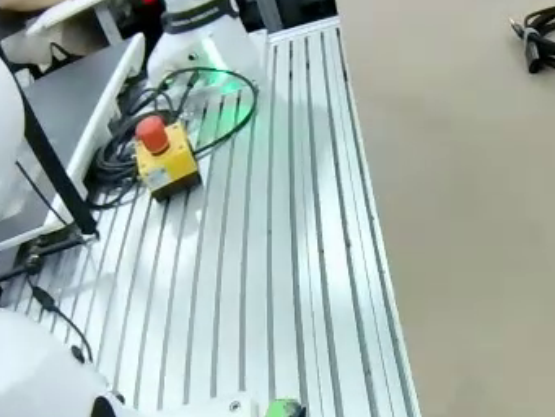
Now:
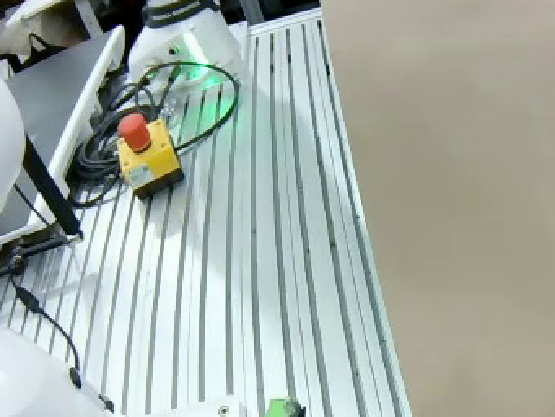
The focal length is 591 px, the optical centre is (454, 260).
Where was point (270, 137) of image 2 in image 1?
[288, 141]
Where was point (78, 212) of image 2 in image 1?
[96, 214]
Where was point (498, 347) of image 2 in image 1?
[507, 339]
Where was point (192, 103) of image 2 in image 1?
[211, 108]
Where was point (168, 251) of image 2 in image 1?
[184, 252]
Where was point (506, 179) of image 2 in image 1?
[518, 176]
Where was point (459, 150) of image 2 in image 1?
[472, 148]
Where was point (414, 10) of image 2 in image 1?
[429, 14]
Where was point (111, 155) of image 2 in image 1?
[129, 158]
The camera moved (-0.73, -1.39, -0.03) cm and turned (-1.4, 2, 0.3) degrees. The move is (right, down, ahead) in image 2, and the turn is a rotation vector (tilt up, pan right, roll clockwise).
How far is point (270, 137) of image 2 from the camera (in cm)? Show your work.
In image 1: (288, 141)
Lens distortion: too large to triangulate
Depth by eye ≈ 77.5 cm
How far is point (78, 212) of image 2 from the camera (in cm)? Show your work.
In image 1: (96, 214)
Lens distortion: too large to triangulate
Depth by eye ≈ 73.0 cm
